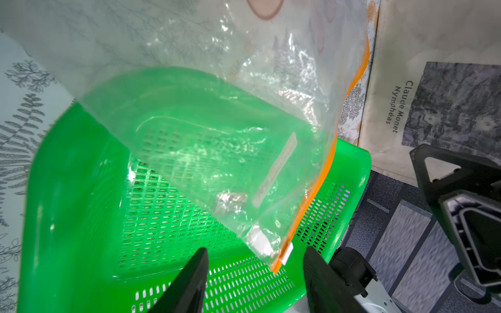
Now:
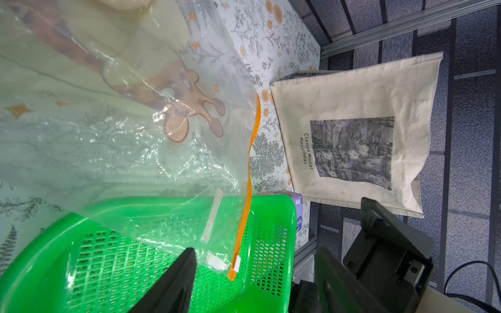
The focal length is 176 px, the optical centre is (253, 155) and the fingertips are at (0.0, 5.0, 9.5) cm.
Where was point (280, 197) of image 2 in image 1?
[357, 151]
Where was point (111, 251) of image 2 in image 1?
[171, 156]
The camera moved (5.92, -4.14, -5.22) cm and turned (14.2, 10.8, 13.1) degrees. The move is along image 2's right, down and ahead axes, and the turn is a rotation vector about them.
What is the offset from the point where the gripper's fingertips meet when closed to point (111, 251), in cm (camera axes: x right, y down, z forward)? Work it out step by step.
Same point in image 1: (171, 156)
Lens distortion: small, but non-square pixels can throw off triangulation
Depth by eye ≈ 21.5 cm
Right of the camera ≈ -17.4 cm
Down from the camera ≈ 11.1 cm
From the fingertips = (right, down, depth) - fingertips = (-17.4, 11.1, 21.5) - (0.0, 5.0, 9.5) = (-17.4, 6.1, 12.0) cm
Is that point where the fingertips would close? no
